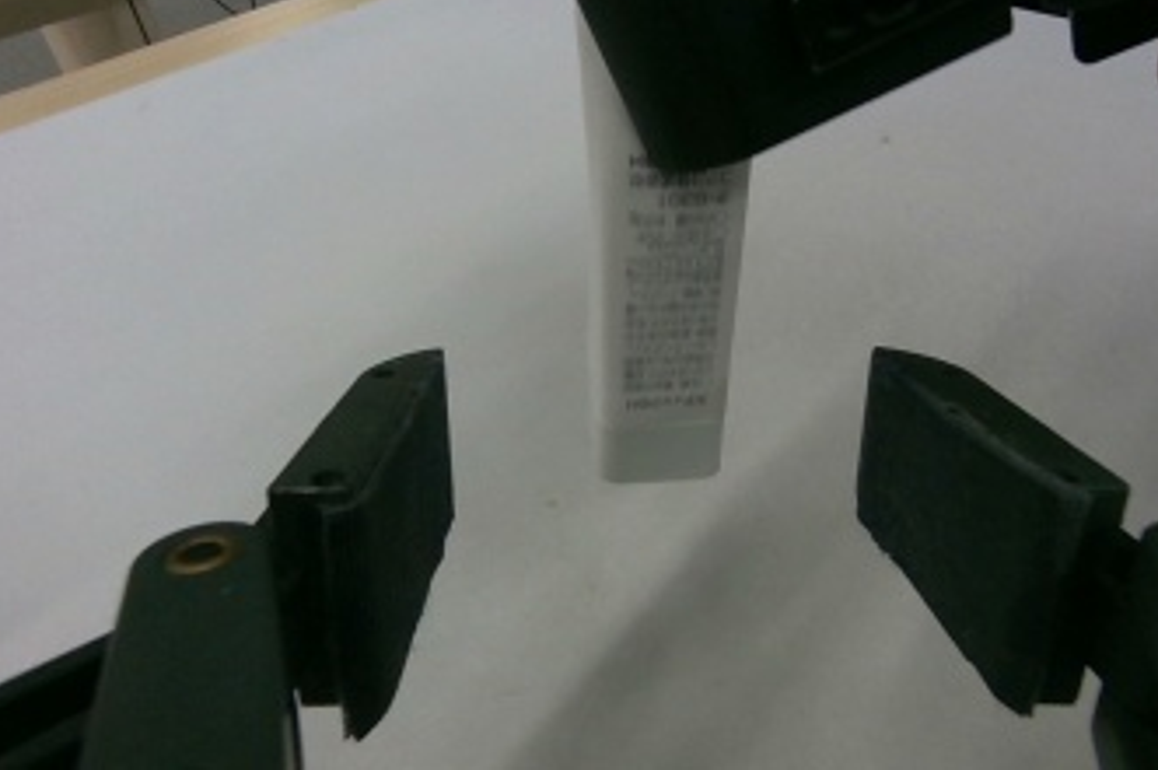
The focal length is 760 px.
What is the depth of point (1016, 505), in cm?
7.4
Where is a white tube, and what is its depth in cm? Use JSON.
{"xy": [669, 218], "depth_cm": 9.5}
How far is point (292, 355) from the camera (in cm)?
21.3
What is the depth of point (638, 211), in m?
0.09
